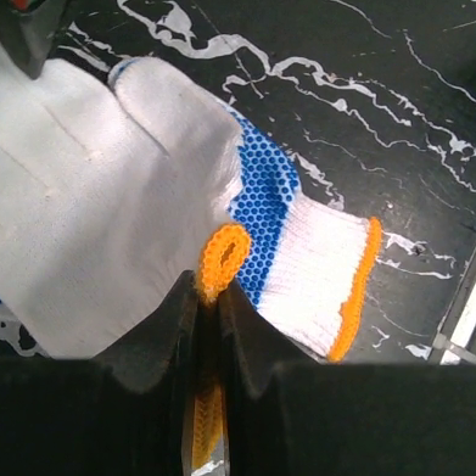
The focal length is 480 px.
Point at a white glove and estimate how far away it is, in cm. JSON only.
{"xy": [89, 206], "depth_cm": 21.7}
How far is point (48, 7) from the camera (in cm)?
15.3
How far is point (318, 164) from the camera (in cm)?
25.2
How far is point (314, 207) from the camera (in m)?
0.231
